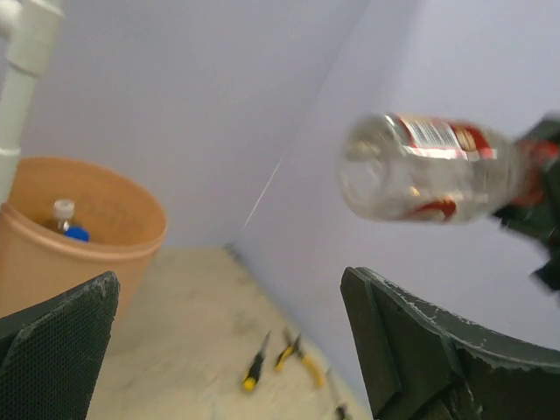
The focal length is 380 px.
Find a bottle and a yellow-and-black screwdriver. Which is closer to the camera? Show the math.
Bottle: pixel (433, 170), depth ~ 18.9 cm
Yellow-and-black screwdriver: pixel (255, 367), depth ~ 73.3 cm
Comparison: 18.9 < 73.3
Answer: bottle
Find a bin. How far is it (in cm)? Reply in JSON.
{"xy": [42, 262], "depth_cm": 44.6}
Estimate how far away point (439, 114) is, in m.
0.798
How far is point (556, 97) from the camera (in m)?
0.662
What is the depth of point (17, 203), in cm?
54.3
